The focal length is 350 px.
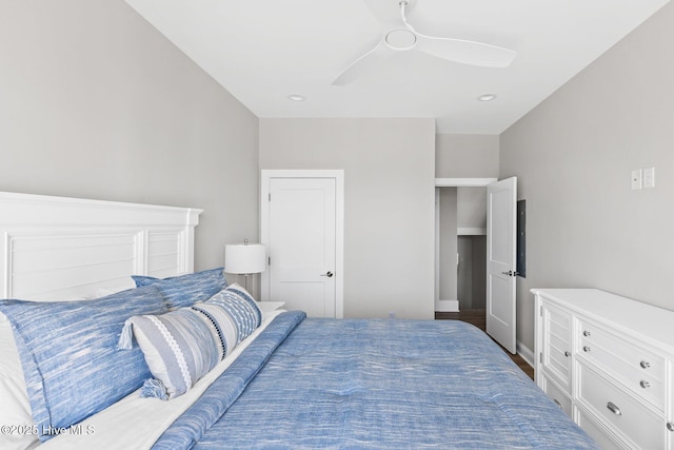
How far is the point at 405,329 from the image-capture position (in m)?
2.16

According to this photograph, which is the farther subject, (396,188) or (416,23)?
(396,188)

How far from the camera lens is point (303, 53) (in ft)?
8.02

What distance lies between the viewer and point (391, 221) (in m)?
3.88

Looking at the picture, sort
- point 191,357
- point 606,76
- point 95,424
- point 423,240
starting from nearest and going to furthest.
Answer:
1. point 95,424
2. point 191,357
3. point 606,76
4. point 423,240

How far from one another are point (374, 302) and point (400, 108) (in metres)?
2.07

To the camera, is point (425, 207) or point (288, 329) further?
point (425, 207)

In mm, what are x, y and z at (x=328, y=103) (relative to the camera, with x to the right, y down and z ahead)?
(-88, -1192, 3479)

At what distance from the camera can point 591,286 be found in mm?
2535

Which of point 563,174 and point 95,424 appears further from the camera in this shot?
point 563,174

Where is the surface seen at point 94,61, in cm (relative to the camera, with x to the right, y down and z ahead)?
(-116, -78, 169)

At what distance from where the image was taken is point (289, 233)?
156 inches

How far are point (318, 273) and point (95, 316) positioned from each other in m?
2.87

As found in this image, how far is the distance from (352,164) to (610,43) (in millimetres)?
2340

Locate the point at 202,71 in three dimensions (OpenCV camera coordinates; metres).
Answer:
(-1.03, -1.18, 2.71)

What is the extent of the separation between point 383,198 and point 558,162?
1.65 metres

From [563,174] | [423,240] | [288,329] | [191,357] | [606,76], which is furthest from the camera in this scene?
[423,240]

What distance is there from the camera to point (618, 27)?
2096 millimetres

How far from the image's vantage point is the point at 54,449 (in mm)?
869

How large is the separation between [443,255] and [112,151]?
505 centimetres

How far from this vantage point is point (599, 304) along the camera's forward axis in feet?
6.72

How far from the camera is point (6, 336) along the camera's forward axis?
111 centimetres

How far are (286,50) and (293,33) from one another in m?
0.23
